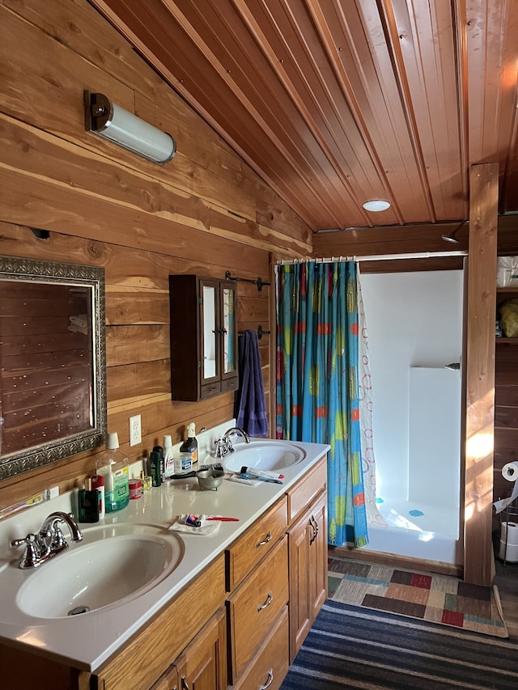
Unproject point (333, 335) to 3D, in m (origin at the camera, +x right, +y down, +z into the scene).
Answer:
(0.43, -0.06, 3.00)

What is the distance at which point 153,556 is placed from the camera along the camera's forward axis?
1468 mm

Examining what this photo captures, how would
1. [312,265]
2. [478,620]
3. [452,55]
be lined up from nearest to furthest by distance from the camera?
[452,55]
[478,620]
[312,265]

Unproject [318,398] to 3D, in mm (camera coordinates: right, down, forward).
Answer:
(354, 318, 3047)

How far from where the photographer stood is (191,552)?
139 centimetres

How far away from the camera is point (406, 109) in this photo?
2111mm

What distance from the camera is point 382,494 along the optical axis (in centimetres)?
379

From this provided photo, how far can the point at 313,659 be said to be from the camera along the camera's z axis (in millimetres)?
2242

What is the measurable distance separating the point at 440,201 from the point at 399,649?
8.01ft

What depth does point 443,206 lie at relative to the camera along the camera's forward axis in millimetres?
3211

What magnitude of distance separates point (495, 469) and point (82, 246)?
308 cm

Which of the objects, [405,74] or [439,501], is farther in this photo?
[439,501]

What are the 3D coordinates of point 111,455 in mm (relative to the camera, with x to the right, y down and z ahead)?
(-496, 372, 1719)

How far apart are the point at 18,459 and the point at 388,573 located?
2327 mm

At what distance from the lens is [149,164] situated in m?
1.96

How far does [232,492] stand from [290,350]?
1373 mm

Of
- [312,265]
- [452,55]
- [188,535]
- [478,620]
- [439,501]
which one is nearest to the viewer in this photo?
[188,535]

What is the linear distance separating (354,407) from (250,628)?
60.1 inches

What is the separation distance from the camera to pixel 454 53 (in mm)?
1757

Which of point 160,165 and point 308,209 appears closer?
point 160,165

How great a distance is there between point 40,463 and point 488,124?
87.0 inches

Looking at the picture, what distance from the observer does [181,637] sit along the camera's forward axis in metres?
1.28

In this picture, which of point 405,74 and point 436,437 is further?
point 436,437
